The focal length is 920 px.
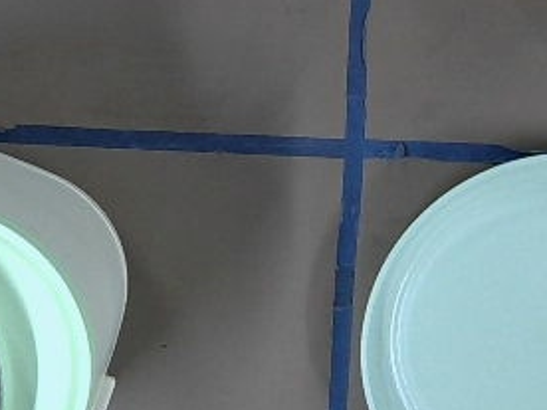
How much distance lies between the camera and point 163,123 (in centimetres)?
47.4

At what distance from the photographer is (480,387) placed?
49.1 centimetres

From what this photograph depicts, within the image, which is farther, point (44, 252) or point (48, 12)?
point (48, 12)

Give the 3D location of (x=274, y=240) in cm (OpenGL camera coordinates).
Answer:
(0.0, -1.9, -48.5)

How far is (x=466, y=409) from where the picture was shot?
492 millimetres

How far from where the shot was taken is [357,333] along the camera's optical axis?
1.623 ft

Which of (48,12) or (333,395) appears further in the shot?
(333,395)

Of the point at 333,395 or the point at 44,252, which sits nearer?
the point at 44,252

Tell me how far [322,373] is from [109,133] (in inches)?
6.73

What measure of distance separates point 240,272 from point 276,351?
0.047 m

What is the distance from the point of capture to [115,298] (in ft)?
1.351

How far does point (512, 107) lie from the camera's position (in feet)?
1.557

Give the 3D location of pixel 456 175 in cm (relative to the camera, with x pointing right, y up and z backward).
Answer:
(9.5, 1.6, -48.0)

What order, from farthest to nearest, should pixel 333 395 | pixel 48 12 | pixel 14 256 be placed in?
1. pixel 333 395
2. pixel 48 12
3. pixel 14 256

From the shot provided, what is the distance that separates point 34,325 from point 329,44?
23.0 cm

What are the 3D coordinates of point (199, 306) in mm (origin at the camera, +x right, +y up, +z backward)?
(-40, -54, -491)

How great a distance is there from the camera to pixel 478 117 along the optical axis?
1.559 feet

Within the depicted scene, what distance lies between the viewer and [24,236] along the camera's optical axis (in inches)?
12.82

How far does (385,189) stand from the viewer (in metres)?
0.481

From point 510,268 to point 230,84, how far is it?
17.3cm

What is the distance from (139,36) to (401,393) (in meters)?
0.230

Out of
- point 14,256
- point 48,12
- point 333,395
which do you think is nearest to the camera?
point 14,256

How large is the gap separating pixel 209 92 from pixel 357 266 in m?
0.121
